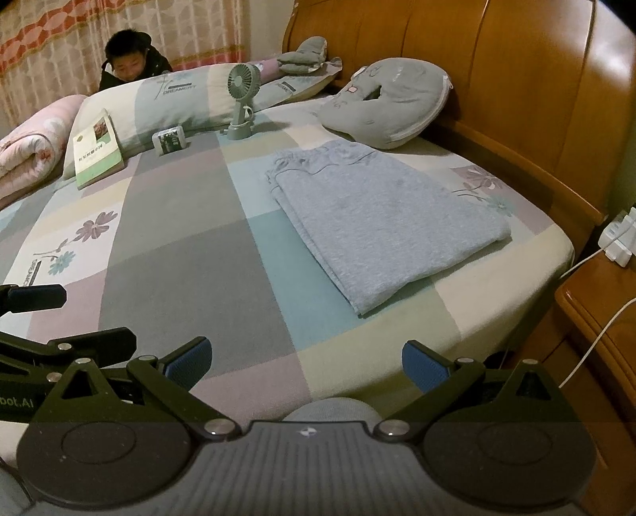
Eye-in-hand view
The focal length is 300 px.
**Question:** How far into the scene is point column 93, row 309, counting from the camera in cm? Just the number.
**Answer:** 33.3

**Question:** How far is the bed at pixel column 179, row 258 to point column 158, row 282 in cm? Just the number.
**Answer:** 4.9

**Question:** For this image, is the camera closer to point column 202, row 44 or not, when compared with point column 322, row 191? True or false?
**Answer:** false

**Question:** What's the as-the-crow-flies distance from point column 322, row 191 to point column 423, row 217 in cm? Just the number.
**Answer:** 14.6

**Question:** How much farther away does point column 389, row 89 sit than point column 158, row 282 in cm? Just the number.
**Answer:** 21.6

